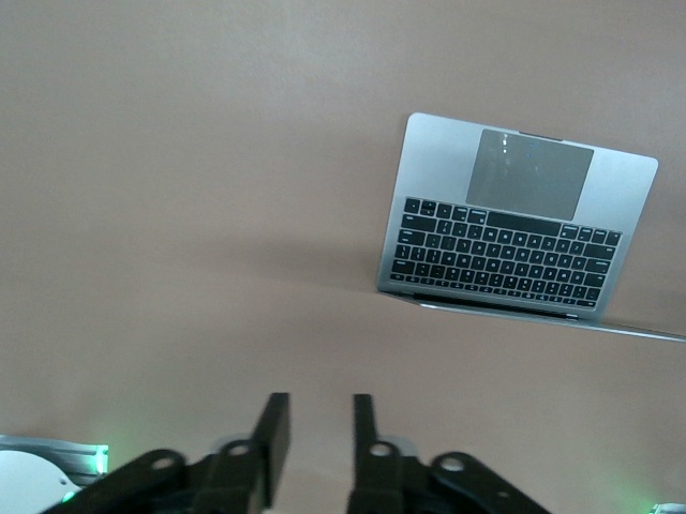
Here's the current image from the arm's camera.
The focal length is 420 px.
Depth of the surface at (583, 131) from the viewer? The surface at (583, 131) is at a depth of 46.9 cm.
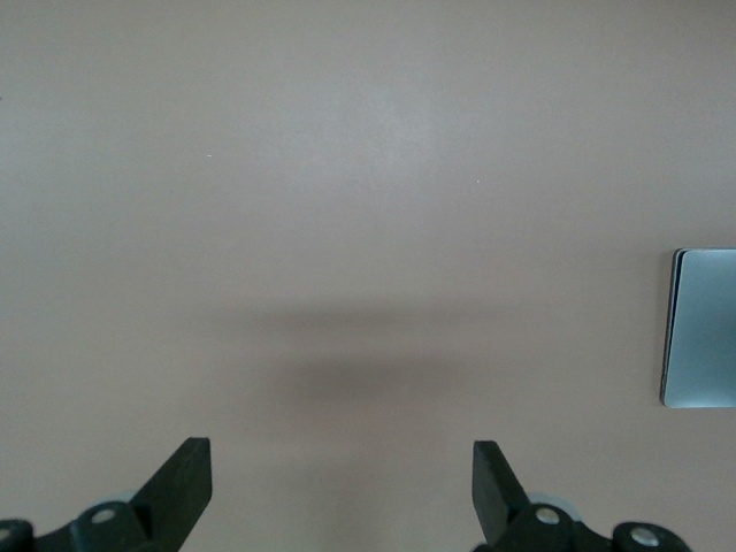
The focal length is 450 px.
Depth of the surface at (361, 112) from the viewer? The surface at (361, 112) is at a depth of 53.1 cm.
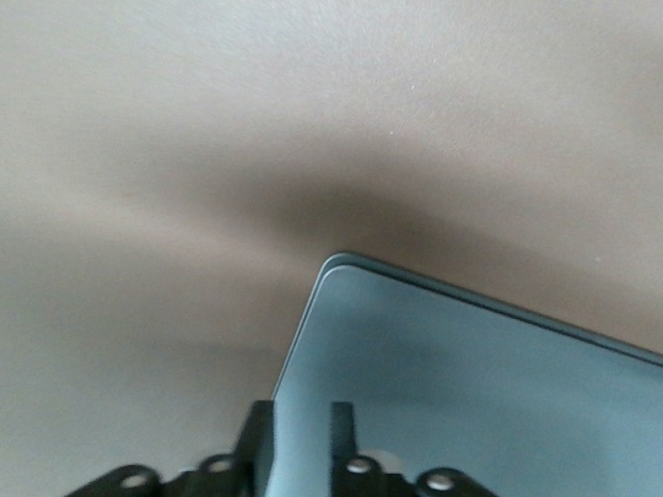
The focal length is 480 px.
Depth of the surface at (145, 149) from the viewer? The surface at (145, 149) is at a depth of 18.0 cm.
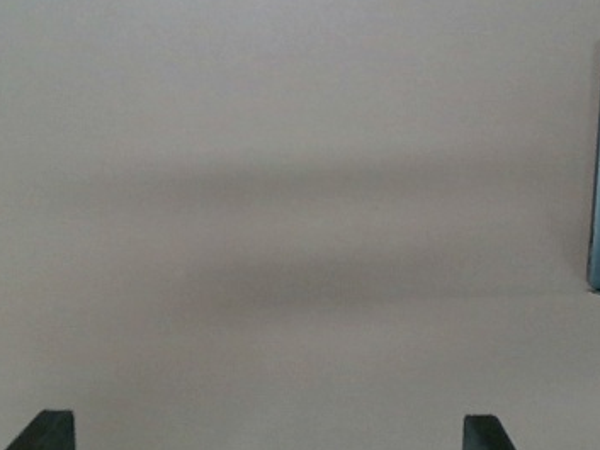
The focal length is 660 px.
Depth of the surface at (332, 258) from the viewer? The surface at (332, 258) is at a depth of 53.7 cm.
